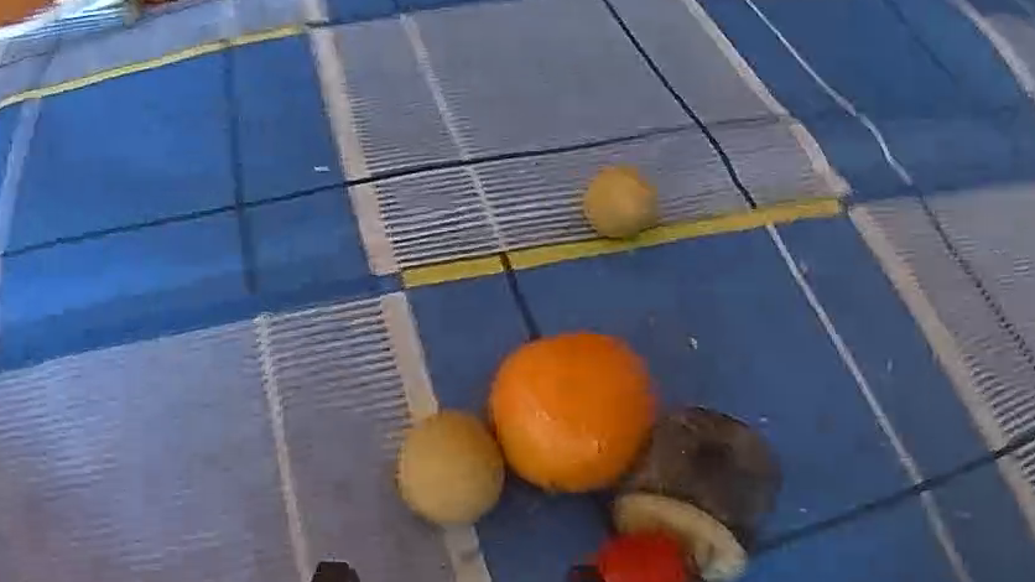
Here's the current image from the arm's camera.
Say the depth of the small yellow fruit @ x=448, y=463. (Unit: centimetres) 17.8 centimetres
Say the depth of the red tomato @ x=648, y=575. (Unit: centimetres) 16.1 centimetres
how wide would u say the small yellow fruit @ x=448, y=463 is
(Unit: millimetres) 26 millimetres
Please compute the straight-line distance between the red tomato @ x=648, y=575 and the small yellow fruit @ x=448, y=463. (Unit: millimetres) 53 millimetres
